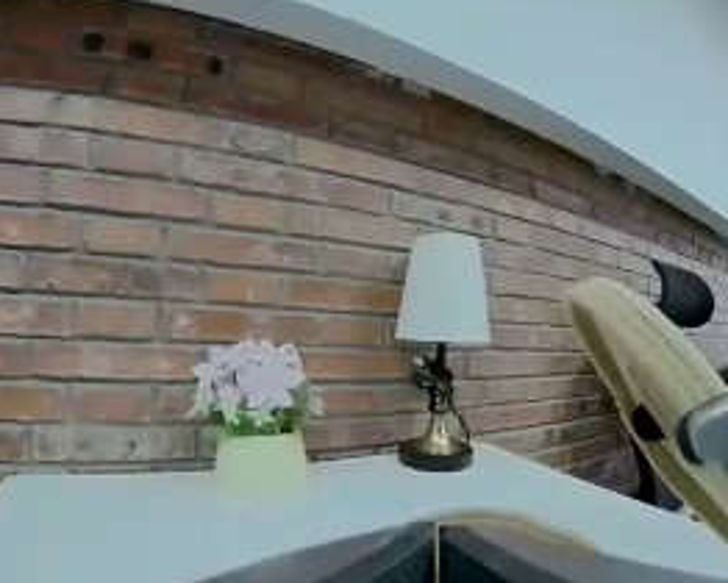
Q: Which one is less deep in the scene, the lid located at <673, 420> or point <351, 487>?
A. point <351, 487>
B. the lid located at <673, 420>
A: B
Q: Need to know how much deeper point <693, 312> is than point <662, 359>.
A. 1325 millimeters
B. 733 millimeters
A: B
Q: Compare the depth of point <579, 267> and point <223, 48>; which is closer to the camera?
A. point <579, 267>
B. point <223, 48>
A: B
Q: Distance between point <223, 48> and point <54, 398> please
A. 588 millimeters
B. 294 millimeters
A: A
